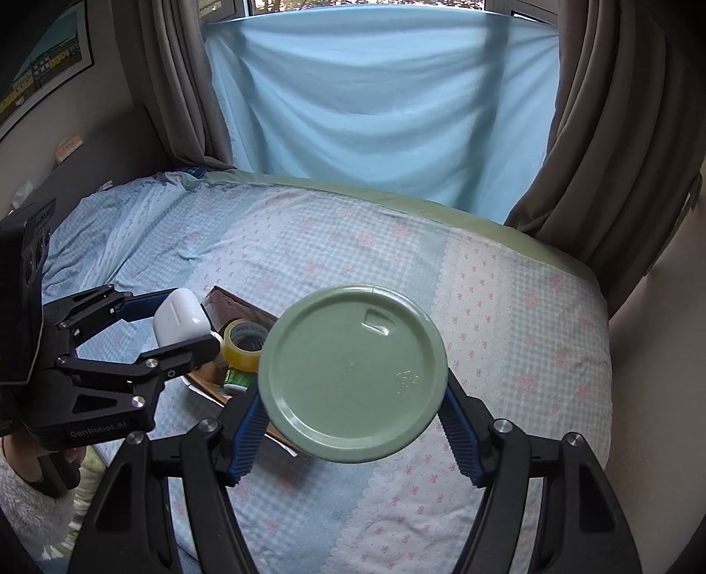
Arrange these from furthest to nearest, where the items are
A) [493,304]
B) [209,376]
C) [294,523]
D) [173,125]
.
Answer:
[173,125] → [493,304] → [209,376] → [294,523]

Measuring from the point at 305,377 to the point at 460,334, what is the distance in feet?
1.591

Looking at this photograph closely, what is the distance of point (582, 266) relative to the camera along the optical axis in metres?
0.590

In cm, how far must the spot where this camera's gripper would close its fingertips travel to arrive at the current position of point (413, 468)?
36.6

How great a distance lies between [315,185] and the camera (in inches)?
31.55

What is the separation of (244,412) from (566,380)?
610mm

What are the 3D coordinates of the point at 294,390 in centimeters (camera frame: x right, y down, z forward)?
(-1.9, 2.9, 8.3)

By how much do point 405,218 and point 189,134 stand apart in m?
0.946

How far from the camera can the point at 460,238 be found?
64.2 centimetres

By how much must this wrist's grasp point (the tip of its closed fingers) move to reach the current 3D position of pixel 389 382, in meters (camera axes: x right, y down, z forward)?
(0.010, -0.012, -0.049)

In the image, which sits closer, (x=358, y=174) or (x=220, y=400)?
(x=220, y=400)

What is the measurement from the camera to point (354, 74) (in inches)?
25.68

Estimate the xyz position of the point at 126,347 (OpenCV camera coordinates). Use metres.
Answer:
(-0.601, 0.120, 0.522)

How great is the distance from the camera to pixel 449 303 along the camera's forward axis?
0.550 meters

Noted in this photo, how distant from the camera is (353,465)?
39.7 centimetres

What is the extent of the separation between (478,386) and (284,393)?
46.6 cm

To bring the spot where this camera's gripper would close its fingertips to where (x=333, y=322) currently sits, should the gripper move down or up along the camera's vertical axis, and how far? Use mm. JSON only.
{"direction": "up", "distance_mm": 29}

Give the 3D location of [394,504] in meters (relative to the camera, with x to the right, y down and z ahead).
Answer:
(0.068, 0.331, 0.349)

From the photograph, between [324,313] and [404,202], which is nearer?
[324,313]

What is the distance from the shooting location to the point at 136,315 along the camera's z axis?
0.161 meters

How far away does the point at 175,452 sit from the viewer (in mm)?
58

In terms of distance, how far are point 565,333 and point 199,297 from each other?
88.2 centimetres

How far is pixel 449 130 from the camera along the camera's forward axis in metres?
0.705

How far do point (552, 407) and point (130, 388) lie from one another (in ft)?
2.023

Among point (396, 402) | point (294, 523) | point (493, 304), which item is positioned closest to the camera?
point (396, 402)

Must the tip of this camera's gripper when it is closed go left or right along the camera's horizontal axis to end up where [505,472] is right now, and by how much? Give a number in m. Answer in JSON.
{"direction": "right", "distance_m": 0.037}

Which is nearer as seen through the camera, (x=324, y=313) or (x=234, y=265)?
(x=324, y=313)
